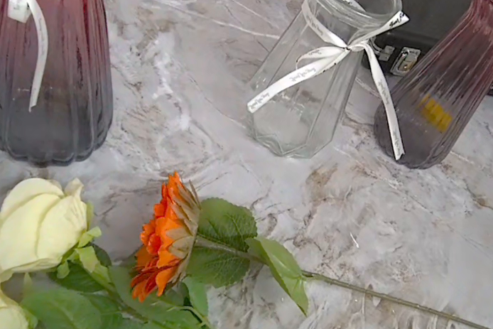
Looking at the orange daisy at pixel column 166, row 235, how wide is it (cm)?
3.8cm
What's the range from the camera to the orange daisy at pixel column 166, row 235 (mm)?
335mm
